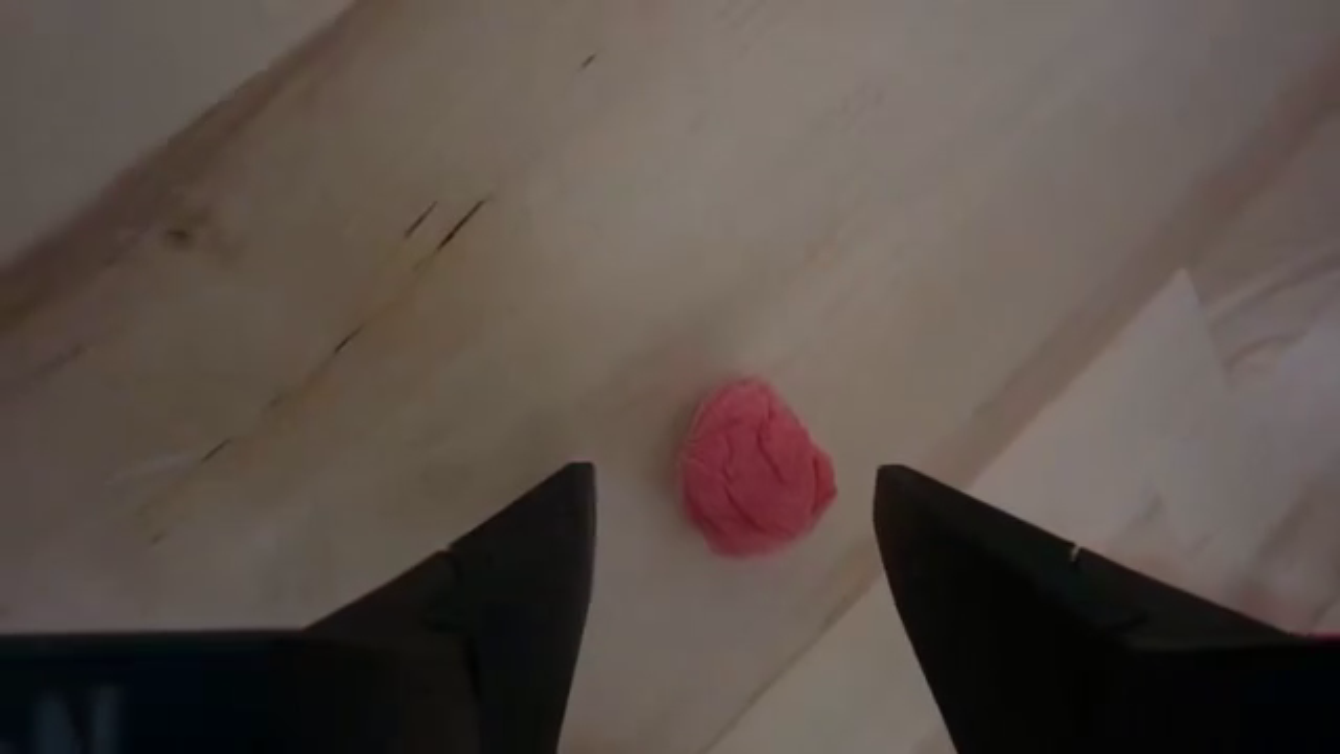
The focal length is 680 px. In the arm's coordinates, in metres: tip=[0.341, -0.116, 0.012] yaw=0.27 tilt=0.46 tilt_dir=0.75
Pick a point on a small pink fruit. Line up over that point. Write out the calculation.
Small pink fruit: at (756, 466)
Going straight down, the gripper lands at: (702, 481)
Gap right in the image ≈ 0.010 m
Gap up in the image ≈ 0.001 m
Image right, in the arm's axes = (cos(yaw), sin(yaw)) = (cos(0.27), sin(0.27)) = (0.964, 0.267)
Image up, in the arm's axes = (-sin(yaw), cos(yaw)) = (-0.267, 0.964)
Move = gap right × image right + gap up × image up = 0.010 × (0.964, 0.267) + 0.001 × (-0.267, 0.964) = (0.009, 0.004) m
Goal = tip + move = (0.341, -0.116) + (0.009, 0.004) = (0.350, -0.112) m
Length of the move = √(0.009² + 0.004²) = 0.010 m
Lined up to begin with (within 0.02 m)? 0.010 < 0.02, so yes
